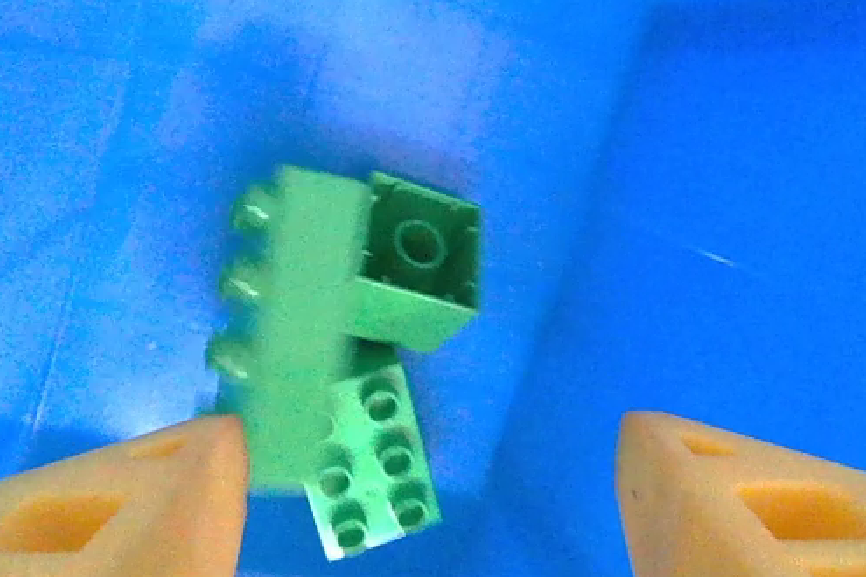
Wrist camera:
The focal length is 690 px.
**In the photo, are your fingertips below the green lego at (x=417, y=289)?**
yes

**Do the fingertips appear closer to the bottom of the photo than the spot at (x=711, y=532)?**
no

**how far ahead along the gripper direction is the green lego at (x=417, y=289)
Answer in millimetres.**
75 mm

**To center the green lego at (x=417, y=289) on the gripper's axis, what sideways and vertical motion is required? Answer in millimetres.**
3 mm left, 23 mm down

